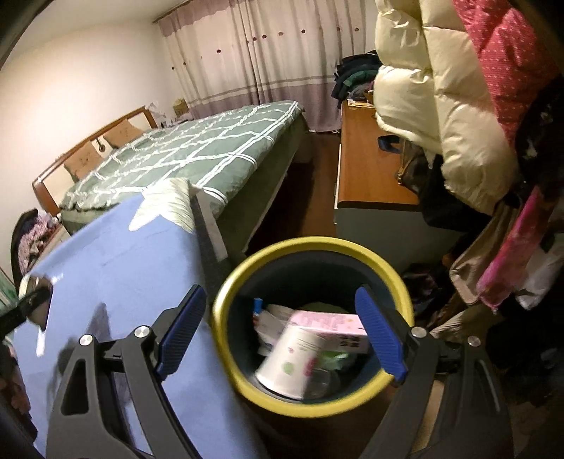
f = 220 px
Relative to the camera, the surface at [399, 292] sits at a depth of 22 centimeters.
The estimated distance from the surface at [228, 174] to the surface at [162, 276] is 66 centimeters.
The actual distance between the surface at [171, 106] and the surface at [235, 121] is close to 215 centimeters.
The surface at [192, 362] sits 15 centimeters from the camera.
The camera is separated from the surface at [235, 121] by 153 centimeters.
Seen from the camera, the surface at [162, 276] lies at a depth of 24 centimeters.
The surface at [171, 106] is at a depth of 273 centimeters.
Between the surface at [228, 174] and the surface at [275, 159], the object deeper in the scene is the surface at [275, 159].
